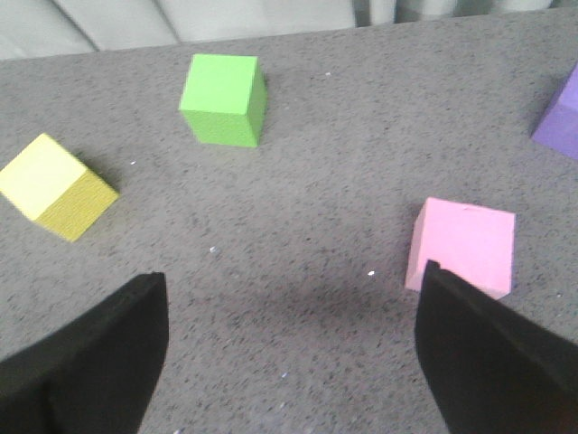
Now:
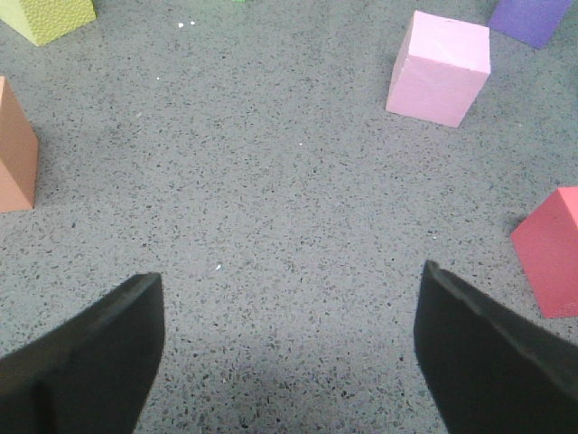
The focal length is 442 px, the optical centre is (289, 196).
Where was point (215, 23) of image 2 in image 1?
[229, 184]
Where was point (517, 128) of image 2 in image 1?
[553, 301]
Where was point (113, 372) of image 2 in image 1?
on the gripper
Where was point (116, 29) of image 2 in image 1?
[137, 207]
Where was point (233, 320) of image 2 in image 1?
out of view
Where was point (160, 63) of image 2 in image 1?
[179, 248]
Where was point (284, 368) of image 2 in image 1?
out of view
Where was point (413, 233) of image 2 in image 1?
out of view
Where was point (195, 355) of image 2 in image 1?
out of view
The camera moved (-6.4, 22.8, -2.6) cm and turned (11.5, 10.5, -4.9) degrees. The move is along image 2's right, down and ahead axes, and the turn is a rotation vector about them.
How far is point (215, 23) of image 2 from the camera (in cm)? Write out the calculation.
Same point in image 1: (229, 184)
Lens distortion: small
Corrected for the turn = (229, 184) rotated by (-11.5, -10.5, 4.9) degrees = (139, 266)
Disparity in y = 266 - 23 = 243 px
Pixels from centre = 266 - 196 = 70 px
Depth = (focal length * move down - pixels from centre * move ahead) / disparity = (442 * 22.8 - 70 * (-2.6)) / 243 = (10077.6 - (-182)) / 243 = 10259.6 / 243 = 42.2 cm
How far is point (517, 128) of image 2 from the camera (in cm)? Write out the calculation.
Same point in image 1: (553, 301)
Lens distortion: small
Corrected for the turn = (553, 301) rotated by (-11.5, -10.5, 4.9) degrees = (454, 406)
Disparity in y = 406 - 128 = 278 px
Pixels from centre = 406 - 196 = 210 px
Depth = (focal length * move down - pixels from centre * move ahead) / disparity = (442 * 22.8 - 210 * (-2.6)) / 278 = (10077.6 - (-546)) / 278 = 10623.6 / 278 = 38.2 cm
